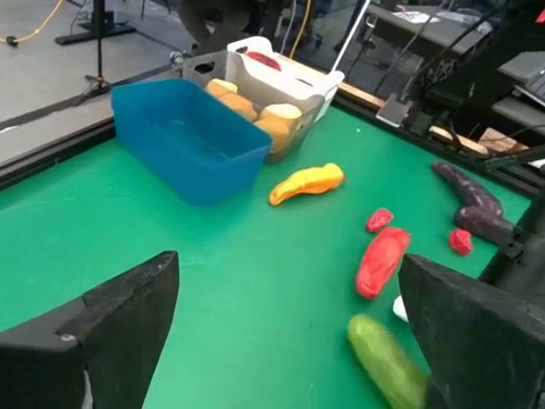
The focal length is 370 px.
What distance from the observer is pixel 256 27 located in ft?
7.171

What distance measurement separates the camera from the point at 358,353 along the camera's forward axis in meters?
0.338

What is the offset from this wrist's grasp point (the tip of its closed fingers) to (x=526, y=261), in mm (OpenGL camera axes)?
(169, -19, -149)

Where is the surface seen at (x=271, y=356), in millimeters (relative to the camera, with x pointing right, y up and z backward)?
(-1, -133, -321)

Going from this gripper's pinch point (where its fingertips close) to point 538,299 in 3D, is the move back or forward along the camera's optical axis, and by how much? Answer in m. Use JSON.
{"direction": "forward", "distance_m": 0.142}

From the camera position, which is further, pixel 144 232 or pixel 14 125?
pixel 14 125

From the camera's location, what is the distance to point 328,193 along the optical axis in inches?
21.03

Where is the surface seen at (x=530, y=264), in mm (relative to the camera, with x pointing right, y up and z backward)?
(175, -41, -256)

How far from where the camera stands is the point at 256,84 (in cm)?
62.4

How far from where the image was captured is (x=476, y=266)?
1.662ft

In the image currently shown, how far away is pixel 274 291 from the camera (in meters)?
0.374

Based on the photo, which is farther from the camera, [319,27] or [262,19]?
[319,27]

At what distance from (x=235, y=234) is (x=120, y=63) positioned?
7.857ft

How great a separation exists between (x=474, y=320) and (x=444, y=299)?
11 mm

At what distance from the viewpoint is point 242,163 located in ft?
1.399

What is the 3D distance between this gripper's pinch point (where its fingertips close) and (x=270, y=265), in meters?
0.292

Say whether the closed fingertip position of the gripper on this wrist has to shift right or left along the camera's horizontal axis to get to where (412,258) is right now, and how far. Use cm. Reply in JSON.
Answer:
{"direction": "right", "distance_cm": 3.4}

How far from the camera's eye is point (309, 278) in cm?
40.0

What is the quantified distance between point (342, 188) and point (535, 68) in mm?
755

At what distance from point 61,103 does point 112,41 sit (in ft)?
3.273

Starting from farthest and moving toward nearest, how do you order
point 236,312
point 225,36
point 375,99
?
point 225,36 > point 375,99 > point 236,312

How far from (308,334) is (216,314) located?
0.089 metres

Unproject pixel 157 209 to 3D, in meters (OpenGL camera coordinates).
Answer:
(-0.130, -0.006, -0.408)

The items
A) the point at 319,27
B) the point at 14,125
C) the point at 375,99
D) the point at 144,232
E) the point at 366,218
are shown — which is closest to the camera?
the point at 144,232

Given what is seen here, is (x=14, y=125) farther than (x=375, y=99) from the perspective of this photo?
Yes

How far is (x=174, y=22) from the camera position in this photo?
3.225 metres

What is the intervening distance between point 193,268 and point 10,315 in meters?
0.157
